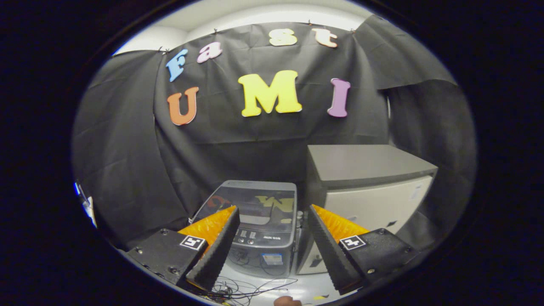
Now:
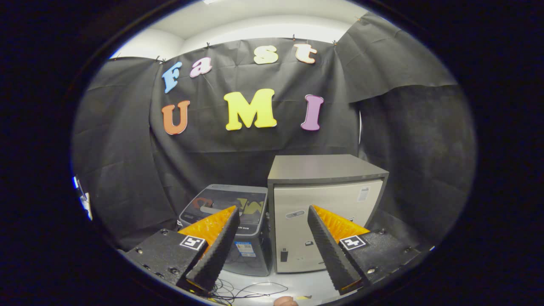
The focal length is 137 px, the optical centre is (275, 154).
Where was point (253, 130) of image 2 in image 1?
[274, 116]
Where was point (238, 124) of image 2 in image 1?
[257, 109]
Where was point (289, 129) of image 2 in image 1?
[314, 115]
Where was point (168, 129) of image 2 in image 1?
[175, 120]
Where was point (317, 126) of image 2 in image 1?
[344, 113]
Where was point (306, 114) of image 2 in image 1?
[332, 99]
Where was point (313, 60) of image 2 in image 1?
[334, 44]
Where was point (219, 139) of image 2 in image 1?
[234, 128]
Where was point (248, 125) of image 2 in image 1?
[268, 110]
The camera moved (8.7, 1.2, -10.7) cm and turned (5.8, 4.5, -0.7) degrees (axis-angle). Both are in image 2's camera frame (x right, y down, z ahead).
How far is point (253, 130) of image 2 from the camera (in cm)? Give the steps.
Same point in image 1: (274, 116)
Lens distortion: too large to triangulate
Estimated depth ≈ 91.4 cm
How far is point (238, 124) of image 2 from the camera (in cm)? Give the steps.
Same point in image 1: (257, 109)
Lens distortion: too large to triangulate
Estimated depth ≈ 90.0 cm
